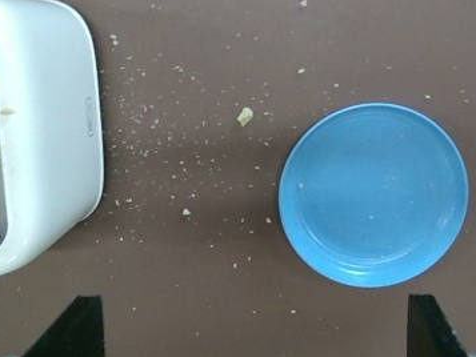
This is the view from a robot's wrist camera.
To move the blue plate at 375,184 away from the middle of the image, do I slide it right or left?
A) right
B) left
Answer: A)
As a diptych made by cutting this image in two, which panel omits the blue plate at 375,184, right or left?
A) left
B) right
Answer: A)
